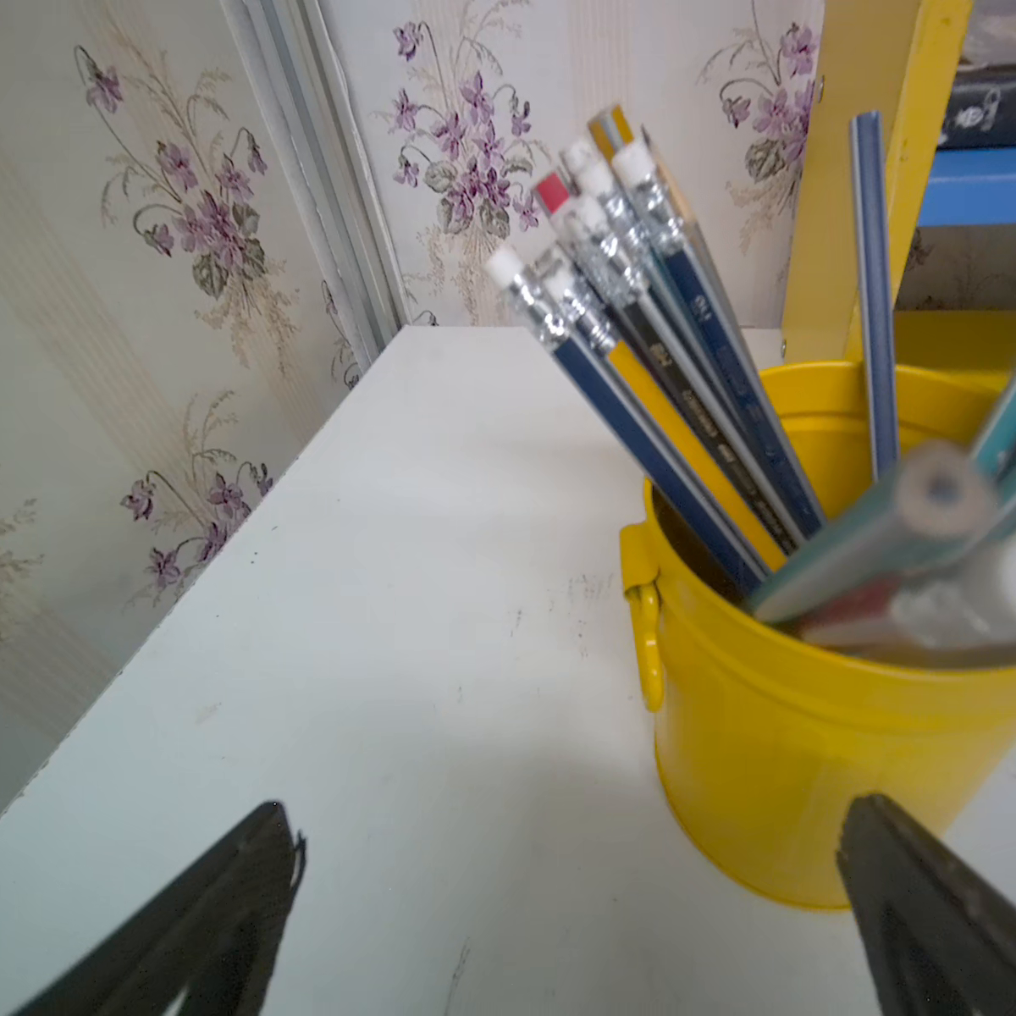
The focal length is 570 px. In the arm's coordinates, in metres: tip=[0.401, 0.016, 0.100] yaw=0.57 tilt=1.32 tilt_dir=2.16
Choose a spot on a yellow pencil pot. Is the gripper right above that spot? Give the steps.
Yellow pencil pot: at (785, 747)
Going straight down, the gripper lands at: (605, 970)
Error right in the image ≈ 0.042 m
Error up in the image ≈ 0.019 m
Image right, in the arm's axes = (cos(yaw), sin(yaw)) = (cos(0.57), sin(0.57)) = (0.842, 0.540)
Image up, in the arm's axes = (-sin(yaw), cos(yaw)) = (-0.540, 0.842)
Move = error right · image right + error up · image up = 0.042 · (0.842, 0.540) + 0.019 · (-0.540, 0.842) = (0.025, 0.039) m
Target = tip + move = (0.401, 0.016) + (0.025, 0.039) = (0.426, 0.055) m
Length of the move = √(0.025² + 0.039²) = 0.046 m
Lined up (within 0.02 m)? 0.046 ≥ 0.02, so no
